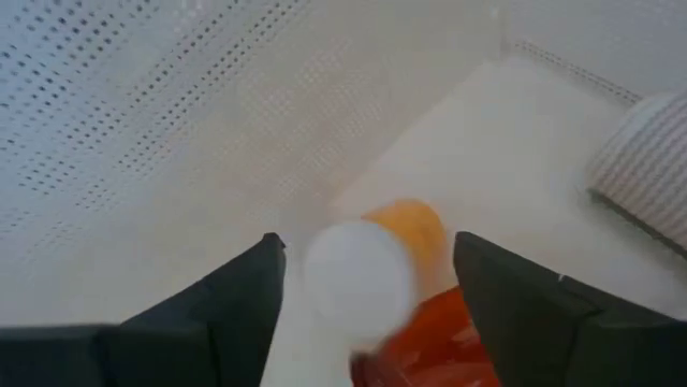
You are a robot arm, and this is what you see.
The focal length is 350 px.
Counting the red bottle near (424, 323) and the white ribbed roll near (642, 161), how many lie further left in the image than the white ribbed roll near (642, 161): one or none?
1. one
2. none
1
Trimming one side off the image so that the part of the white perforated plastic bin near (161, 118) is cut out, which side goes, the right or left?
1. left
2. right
1
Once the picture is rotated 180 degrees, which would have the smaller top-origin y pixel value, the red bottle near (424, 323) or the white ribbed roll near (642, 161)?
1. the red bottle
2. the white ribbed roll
1
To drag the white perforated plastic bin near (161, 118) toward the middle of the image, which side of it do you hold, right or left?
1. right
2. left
1
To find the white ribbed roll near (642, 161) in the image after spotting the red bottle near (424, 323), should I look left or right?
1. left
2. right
2
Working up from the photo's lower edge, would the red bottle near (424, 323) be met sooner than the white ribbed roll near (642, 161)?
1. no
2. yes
2
